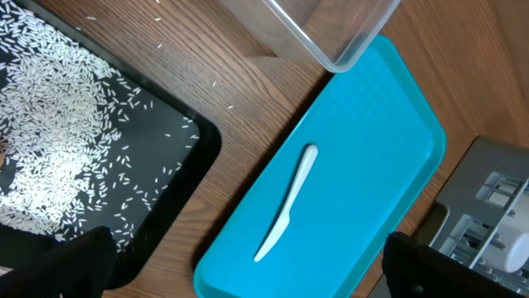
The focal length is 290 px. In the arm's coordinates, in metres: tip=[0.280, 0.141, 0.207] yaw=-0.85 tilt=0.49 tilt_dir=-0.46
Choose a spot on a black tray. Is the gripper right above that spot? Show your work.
Black tray: at (6, 246)
Going straight down, the gripper lands at: (152, 121)
Offset right in the picture: about -0.127 m
Offset up in the picture: about -0.092 m
Picture right, in the arm's axes = (cos(yaw), sin(yaw)) = (cos(-0.85), sin(-0.85)) = (0.660, -0.751)
Picture up, in the arm's axes = (-sin(yaw), cos(yaw)) = (0.751, 0.660)
Move = offset right * picture right + offset up * picture up = -0.127 * (0.660, -0.751) + (-0.092) * (0.751, 0.660) = (-0.153, 0.035) m
New position = tip + move = (0.280, 0.141) + (-0.153, 0.035) = (0.127, 0.176) m
Length of the move = sqrt((-0.153)^2 + 0.035^2) = 0.157 m
Lined up (within 0.02 m)? 0.157 >= 0.02, so no
